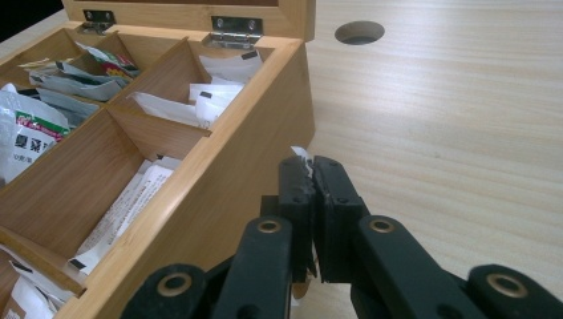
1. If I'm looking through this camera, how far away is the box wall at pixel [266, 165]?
It's about 157 mm away.
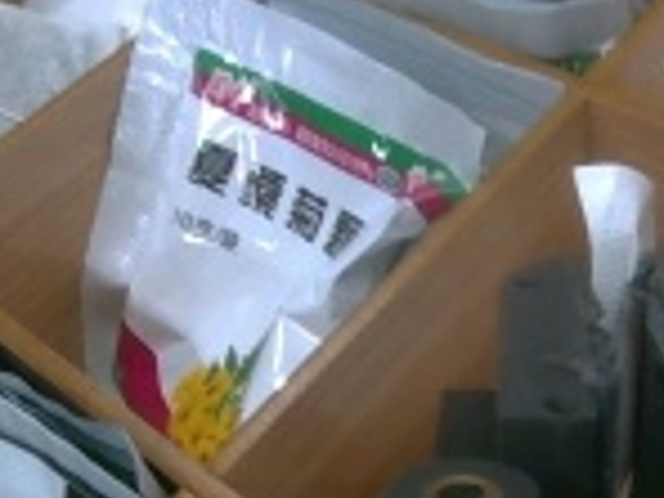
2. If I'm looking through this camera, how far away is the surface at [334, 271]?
It's about 126 mm away.
